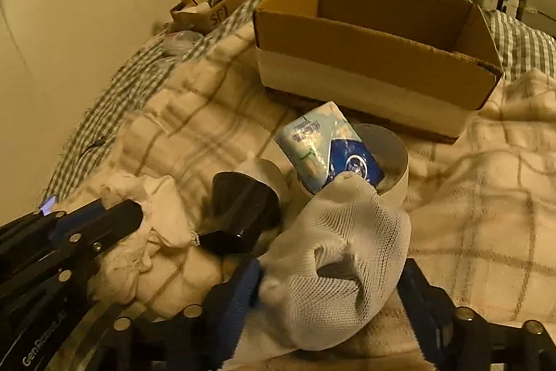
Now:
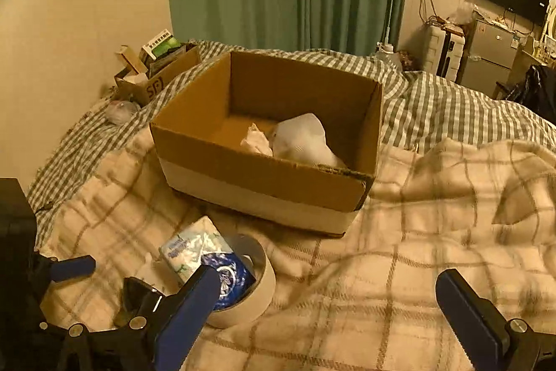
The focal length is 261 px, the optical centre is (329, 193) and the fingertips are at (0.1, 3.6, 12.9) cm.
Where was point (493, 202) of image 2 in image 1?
out of view
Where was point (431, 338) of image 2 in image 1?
out of view
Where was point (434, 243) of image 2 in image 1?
[542, 156]
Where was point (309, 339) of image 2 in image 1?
[459, 232]
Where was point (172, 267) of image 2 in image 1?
[295, 152]
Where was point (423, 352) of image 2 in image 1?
out of view
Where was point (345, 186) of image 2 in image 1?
[476, 79]
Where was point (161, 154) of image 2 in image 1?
[264, 46]
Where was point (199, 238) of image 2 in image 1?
[328, 121]
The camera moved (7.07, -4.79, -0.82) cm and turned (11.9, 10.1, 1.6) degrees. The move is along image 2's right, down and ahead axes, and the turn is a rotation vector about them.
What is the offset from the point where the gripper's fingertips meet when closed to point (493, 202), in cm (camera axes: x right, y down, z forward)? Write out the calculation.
Match in image 1: out of view, so can't triangulate
Depth: about 28.5 cm
Right of the camera: about 21.0 cm
Down from the camera: about 1.2 cm
Offset = (right, down, depth) - fingertips = (21.0, 1.2, 28.5) - (0.1, 3.6, 12.9) = (20.9, -2.4, 15.6) cm
Between the fingers? no
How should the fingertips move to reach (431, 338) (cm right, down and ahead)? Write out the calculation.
Match in image 1: out of view, so can't triangulate
Depth: about 15.1 cm
Right of the camera: about 7.1 cm
Down from the camera: about 10.1 cm
Offset = (right, down, depth) - fingertips = (7.1, 10.1, 15.1) - (0.1, 3.6, 12.9) = (7.0, 6.5, 2.2) cm
Between the fingers? no
